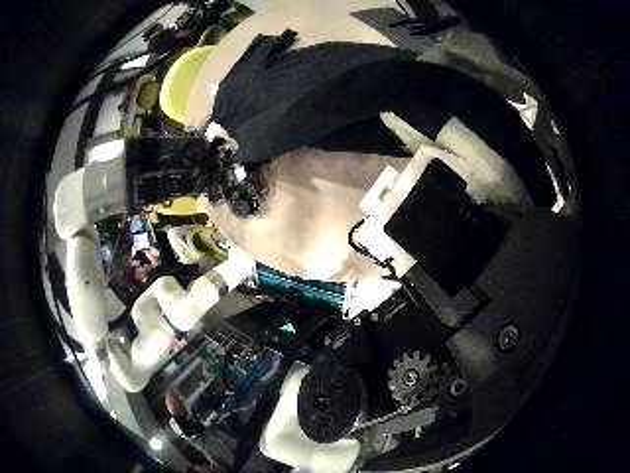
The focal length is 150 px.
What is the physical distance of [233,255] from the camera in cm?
51.3

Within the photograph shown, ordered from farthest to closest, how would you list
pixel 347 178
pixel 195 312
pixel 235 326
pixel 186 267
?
pixel 186 267 > pixel 235 326 > pixel 195 312 > pixel 347 178

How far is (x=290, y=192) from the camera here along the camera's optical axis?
0.998 ft

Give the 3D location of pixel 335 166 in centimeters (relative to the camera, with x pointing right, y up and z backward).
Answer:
(4.6, 11.9, -25.3)

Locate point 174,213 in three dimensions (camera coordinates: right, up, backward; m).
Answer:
(-0.901, 0.125, -0.759)

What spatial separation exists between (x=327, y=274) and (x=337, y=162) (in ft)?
0.786

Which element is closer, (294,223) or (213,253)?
(294,223)

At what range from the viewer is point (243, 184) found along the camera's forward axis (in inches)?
10.24

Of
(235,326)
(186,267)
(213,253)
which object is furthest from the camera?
(213,253)

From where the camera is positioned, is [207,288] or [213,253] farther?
[213,253]

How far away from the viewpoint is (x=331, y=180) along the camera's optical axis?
0.264 m

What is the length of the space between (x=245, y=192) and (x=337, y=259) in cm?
23.4

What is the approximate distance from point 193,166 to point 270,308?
1.748 ft

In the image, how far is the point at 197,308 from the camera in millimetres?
316

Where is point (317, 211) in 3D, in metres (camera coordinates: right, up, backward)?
(0.015, 0.042, -0.295)

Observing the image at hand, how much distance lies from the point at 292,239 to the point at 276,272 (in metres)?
0.204

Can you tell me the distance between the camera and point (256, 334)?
0.369m

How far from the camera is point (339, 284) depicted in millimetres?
409

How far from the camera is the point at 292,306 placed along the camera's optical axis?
0.434 metres

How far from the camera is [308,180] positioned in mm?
281

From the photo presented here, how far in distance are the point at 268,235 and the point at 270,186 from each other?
122 mm

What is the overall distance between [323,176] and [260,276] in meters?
0.431

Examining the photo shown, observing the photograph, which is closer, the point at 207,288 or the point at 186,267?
the point at 207,288
